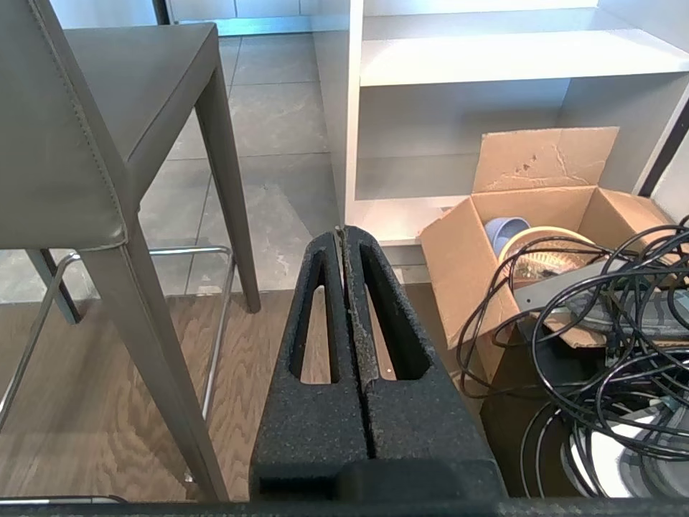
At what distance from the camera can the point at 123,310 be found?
368 millimetres

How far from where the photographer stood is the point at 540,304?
0.731 meters

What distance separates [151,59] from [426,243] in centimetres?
59.0

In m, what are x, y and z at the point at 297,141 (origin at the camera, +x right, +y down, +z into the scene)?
(-0.154, -0.376, 1.486)

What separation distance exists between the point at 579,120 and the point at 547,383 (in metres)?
0.782

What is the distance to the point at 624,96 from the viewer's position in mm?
936

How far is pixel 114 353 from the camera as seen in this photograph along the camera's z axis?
34.35 inches

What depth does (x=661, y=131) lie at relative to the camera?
0.857 m

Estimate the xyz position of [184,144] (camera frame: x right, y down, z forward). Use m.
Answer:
(-0.529, -0.375, 1.484)

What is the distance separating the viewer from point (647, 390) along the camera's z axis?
0.547 meters

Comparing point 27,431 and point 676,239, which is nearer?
point 676,239

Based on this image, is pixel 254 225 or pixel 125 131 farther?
pixel 254 225

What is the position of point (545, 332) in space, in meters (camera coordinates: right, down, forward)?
(0.260, 0.097, 0.623)

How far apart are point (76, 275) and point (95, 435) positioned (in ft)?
1.404

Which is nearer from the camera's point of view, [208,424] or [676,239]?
[676,239]

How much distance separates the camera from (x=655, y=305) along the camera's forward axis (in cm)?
59.8

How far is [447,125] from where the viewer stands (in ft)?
3.843

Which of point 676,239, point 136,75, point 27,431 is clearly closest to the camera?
point 136,75

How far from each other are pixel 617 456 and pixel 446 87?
34.53 inches

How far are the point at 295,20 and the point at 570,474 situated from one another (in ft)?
7.570

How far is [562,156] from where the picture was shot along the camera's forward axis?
0.855 metres

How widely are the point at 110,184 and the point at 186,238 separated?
87.6 cm

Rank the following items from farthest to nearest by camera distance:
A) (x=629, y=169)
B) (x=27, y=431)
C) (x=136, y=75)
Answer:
(x=629, y=169) → (x=27, y=431) → (x=136, y=75)
